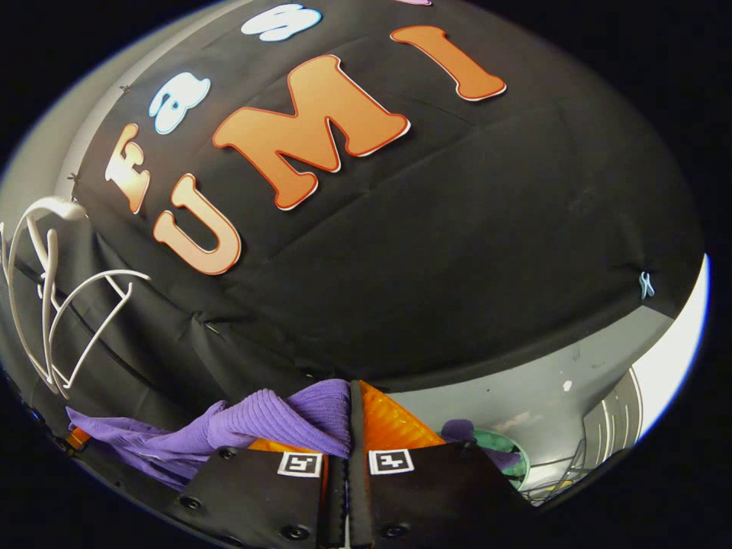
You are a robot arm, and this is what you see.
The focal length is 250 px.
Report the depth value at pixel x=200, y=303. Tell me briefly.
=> Estimated at 789 mm.
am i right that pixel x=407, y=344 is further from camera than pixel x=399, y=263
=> yes
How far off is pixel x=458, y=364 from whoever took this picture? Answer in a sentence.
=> That's 884 mm.
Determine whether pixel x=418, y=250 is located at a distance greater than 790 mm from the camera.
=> no
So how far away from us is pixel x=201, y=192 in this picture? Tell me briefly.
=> Close to 501 mm.
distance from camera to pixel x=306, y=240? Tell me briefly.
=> Roughly 583 mm.
